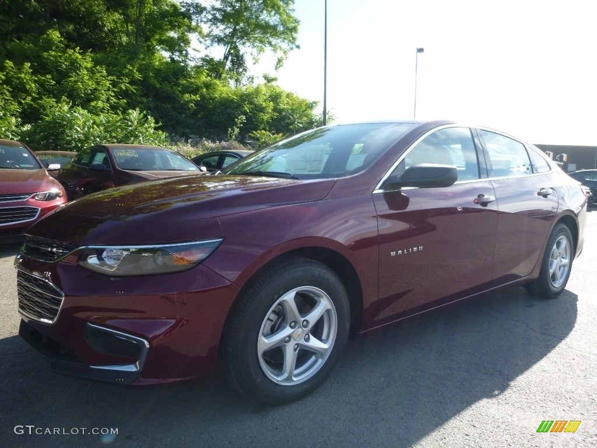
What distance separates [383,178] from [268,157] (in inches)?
43.7

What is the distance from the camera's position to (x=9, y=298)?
4.36 metres

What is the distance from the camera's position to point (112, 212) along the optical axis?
257 cm

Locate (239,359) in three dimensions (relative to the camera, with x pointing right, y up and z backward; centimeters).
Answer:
(-28, -64, -239)

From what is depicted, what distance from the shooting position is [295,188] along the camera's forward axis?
2.78m

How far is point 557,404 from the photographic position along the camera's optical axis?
2.76m

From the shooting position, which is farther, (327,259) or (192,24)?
(192,24)

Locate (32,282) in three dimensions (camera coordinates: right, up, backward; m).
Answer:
(-1.34, -0.29, -2.56)

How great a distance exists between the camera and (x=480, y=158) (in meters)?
3.83

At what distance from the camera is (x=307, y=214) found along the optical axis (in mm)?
2652

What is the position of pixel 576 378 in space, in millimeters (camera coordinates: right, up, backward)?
(1699, -941, -3090)

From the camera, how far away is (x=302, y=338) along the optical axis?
8.82ft

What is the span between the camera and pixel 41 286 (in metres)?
2.47

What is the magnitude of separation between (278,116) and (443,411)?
31415mm

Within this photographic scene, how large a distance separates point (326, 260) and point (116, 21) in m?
34.2

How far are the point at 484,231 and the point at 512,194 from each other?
0.57 meters

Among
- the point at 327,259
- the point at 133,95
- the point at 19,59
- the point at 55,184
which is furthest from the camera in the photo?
the point at 133,95

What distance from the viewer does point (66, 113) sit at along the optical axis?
17.5m

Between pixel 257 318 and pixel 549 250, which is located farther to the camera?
pixel 549 250

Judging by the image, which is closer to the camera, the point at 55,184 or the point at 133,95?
the point at 55,184

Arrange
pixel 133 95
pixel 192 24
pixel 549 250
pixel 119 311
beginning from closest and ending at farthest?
1. pixel 119 311
2. pixel 549 250
3. pixel 133 95
4. pixel 192 24

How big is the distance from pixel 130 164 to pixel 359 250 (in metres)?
6.74

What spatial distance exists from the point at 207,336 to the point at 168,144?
22.1 metres
